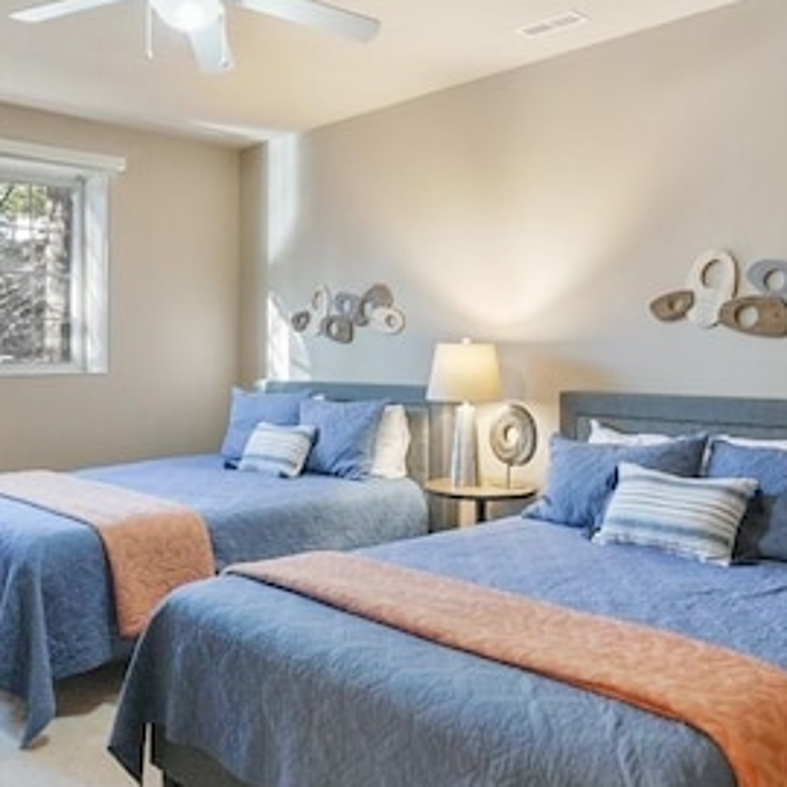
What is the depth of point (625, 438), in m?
3.473
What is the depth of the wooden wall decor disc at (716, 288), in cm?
341.8
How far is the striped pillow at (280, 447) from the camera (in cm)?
427.0
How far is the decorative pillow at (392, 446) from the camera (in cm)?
433.2
